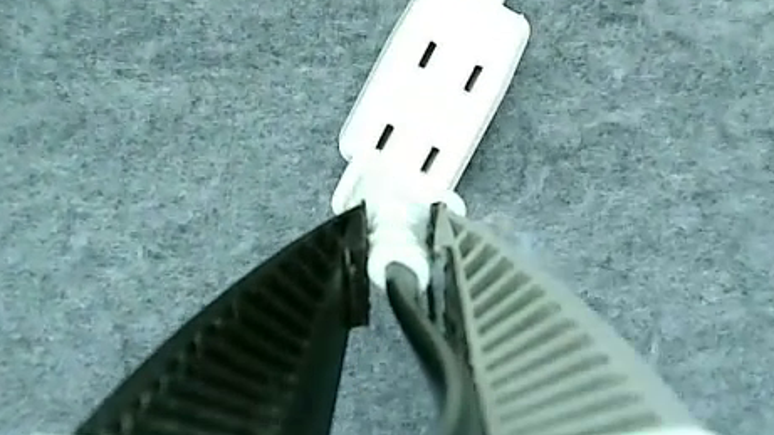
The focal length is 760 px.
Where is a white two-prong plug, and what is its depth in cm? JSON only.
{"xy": [432, 93], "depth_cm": 16.8}
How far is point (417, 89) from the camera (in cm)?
16.8
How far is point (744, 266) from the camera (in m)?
0.206
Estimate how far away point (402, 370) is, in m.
0.211
